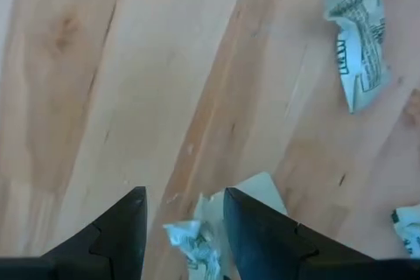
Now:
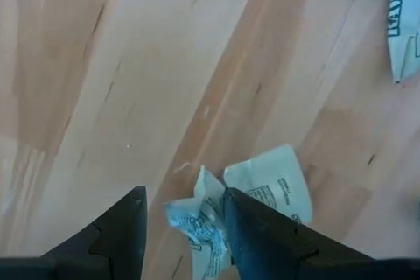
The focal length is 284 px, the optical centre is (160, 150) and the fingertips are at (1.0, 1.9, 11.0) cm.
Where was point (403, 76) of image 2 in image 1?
[356, 108]
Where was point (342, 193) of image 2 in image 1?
[319, 212]
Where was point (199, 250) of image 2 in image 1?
[195, 269]
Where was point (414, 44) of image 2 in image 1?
[360, 81]
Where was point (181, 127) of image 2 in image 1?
[170, 164]
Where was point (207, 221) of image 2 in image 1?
[204, 242]
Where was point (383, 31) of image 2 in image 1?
[336, 69]
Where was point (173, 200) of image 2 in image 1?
[173, 222]
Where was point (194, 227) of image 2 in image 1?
[192, 247]
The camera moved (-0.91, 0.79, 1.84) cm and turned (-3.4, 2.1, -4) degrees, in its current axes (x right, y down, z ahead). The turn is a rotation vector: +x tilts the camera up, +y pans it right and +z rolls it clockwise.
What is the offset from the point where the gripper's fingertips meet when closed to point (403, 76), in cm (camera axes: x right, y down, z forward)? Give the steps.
Match in image 1: (356, 108)
Lens distortion: small
With the camera's turn undone = (356, 108) rotated by (3.4, -2.1, 4) degrees = (346, 105)
Shift in x = 346 − 403 = -57 px
Pixels from centre = 346 − 160 = 186 px
Depth = (focal length × move right − pixels from centre × move ahead) / shift = (284 × (-0.91) − 186 × 1.84) / (-57) = (-258.44 − 342.24) / (-57) = -600.68 / (-57) = 10.5 cm
Right of the camera = (x − centre x) × depth / focal length = (403 − 160) × 10.5 / 284 = 9.0 cm
Down from the camera = (y − centre y) × depth / focal length = (76 − 150) × 10.5 / 284 = -2.7 cm
Offset = (right, down, depth) − fingertips = (9.0, -2.7, 10.5) − (1.0, 1.9, 11.0) = (8.0, -4.6, -0.5) cm
Between the fingers? no
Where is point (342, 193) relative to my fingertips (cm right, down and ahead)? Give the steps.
Match in image 1: (319, 212)
Lens distortion: small
With the camera's turn undone = (319, 212) rotated by (3.4, -2.1, 4) degrees = (300, 204)
Shift in x = 300 − 342 = -42 px
Pixels from centre = 300 − 160 = 140 px
Depth = (focal length × move right − pixels from centre × move ahead) / shift = (284 × (-0.91) − 140 × 1.84) / (-42) = (-258.44 − 257.6) / (-42) = -516.04 / (-42) = 12.3 cm
Right of the camera = (x − centre x) × depth / focal length = (342 − 160) × 12.3 / 284 = 7.9 cm
Down from the camera = (y − centre y) × depth / focal length = (193 − 150) × 12.3 / 284 = 1.9 cm
Offset = (right, down, depth) − fingertips = (7.9, 1.9, 12.3) − (1.0, 1.9, 11.0) = (6.9, 0.0, 1.3) cm
Between the fingers? no
